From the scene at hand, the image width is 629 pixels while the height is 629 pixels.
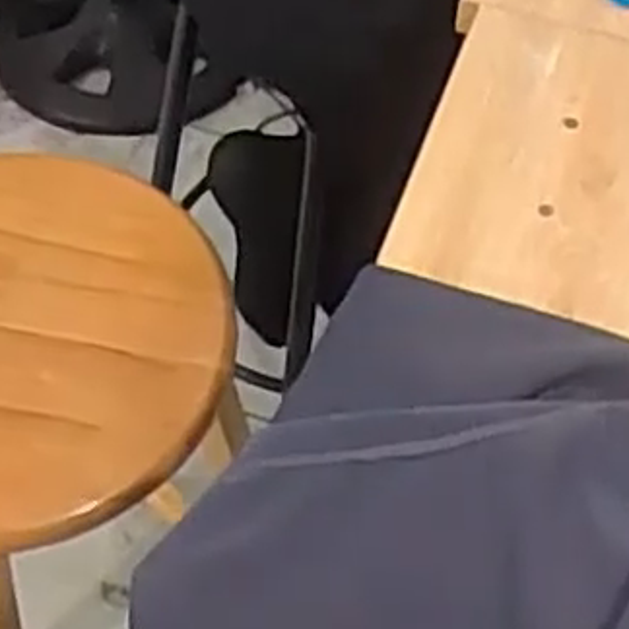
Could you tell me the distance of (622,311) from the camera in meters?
0.604

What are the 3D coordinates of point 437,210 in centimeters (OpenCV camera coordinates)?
(6.3, -5.3, 64.7)

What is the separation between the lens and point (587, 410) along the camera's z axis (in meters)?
0.556

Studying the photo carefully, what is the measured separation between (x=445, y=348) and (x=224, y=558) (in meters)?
0.136

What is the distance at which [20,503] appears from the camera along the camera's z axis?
719 mm

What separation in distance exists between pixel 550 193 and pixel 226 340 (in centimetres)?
23.0

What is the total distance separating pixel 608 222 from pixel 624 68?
0.116 meters

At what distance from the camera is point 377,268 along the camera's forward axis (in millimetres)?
622

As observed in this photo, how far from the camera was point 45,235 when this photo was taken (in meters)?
0.827

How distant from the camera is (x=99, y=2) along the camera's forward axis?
5.529 ft

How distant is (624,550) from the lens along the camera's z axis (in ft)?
1.678

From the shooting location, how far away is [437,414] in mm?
544

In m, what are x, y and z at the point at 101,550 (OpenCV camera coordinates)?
(-0.220, 0.241, 1.356)

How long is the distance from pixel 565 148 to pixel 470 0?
0.401 feet

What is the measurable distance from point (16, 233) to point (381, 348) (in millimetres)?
344

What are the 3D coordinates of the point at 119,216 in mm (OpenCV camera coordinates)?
(-128, -64, 831)

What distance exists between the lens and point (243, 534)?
0.522 metres
